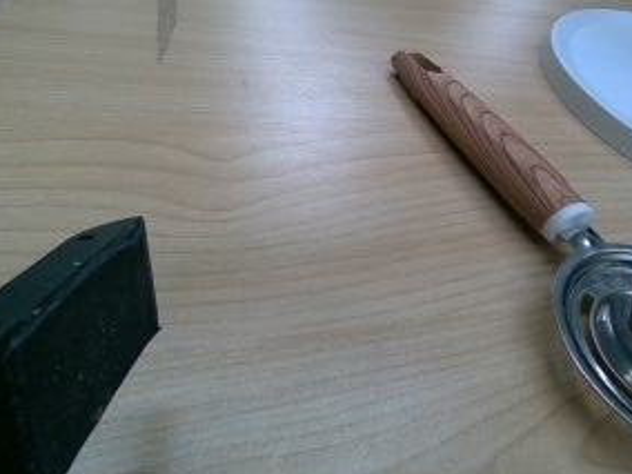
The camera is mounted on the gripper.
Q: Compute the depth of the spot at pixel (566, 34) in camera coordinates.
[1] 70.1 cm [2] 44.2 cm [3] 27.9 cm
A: 3
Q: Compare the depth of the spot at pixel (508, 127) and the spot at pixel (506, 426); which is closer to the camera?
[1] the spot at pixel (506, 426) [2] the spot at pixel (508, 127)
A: 1
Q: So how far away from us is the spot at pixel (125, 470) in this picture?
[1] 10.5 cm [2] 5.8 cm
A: 1
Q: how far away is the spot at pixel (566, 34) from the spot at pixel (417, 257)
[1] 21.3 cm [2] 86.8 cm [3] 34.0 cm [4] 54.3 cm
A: 1
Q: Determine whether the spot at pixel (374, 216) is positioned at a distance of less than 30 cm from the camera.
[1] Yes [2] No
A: 1
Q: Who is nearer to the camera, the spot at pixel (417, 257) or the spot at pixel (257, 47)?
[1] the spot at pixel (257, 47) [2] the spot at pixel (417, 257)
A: 2
